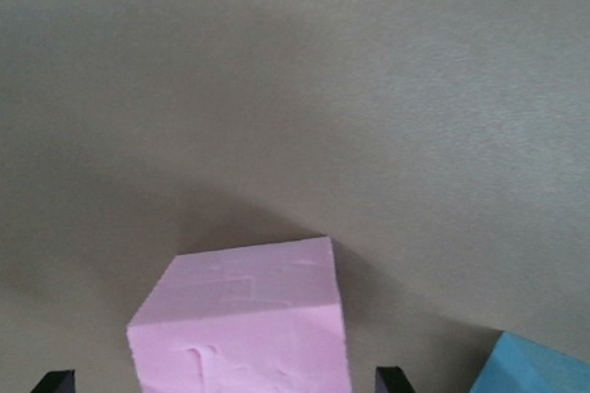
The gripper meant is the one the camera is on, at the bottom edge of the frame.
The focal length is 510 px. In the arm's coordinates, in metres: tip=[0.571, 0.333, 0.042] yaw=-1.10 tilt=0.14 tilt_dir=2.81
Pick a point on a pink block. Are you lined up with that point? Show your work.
Pink block: pixel (246, 364)
Where the gripper would land: (226, 377)
Offset right in the image ≈ 0.009 m
Offset up in the image ≈ 0.016 m
Image right, in the arm's axes = (cos(yaw), sin(yaw)) = (cos(-1.10), sin(-1.10)) = (0.454, -0.891)
Image up, in the arm's axes = (-sin(yaw), cos(yaw)) = (0.891, 0.454)
Move = offset right × image right + offset up × image up = 0.009 × (0.454, -0.891) + 0.016 × (0.891, 0.454) = (0.018, -0.001) m
Goal = tip + move = (0.571, 0.333) + (0.018, -0.001) = (0.589, 0.332) m
Distance to move = √(0.018² + (-0.001)²) = 0.018 m
Lined up (within 0.02 m)? 0.018 < 0.02, so yes
